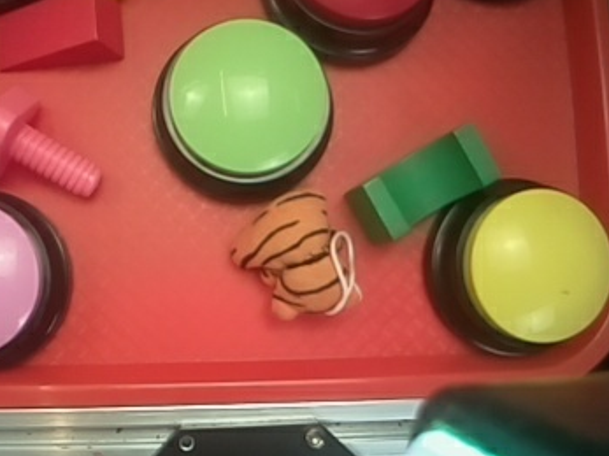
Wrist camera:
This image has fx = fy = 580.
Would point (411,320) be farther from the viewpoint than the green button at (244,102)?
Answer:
Yes.
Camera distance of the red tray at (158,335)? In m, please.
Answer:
0.272 m.
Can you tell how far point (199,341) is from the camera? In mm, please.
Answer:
276 mm.
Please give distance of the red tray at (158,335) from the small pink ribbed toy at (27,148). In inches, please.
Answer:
4.2 in.
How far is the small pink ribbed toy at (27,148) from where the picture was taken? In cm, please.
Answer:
24.8 cm.
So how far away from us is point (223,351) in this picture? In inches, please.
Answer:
10.9 in.
